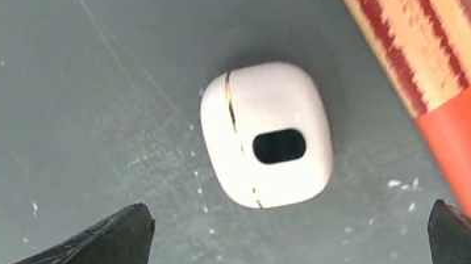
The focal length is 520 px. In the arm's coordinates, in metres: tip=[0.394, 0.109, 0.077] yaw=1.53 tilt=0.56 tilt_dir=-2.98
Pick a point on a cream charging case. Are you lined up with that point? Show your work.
Cream charging case: pixel (263, 114)
Where the gripper would land: (304, 167)
Error right in the picture ≈ -0.015 m
Error up in the picture ≈ 0.018 m
Picture right, in the arm's axes = (cos(yaw), sin(yaw)) = (cos(1.53), sin(1.53)) = (0.041, 0.999)
Picture up, in the arm's axes = (-sin(yaw), cos(yaw)) = (-0.999, 0.041)
Move = error right * picture right + error up * picture up = -0.015 * (0.041, 0.999) + 0.018 * (-0.999, 0.041) = (-0.019, -0.014) m
Goal = tip + move = (0.394, 0.109) + (-0.019, -0.014) = (0.375, 0.095) m
Length of the move = sqrt((-0.019)^2 + (-0.014)^2) = 0.024 m
Lined up (within 0.02 m)? 0.024 >= 0.02, so no
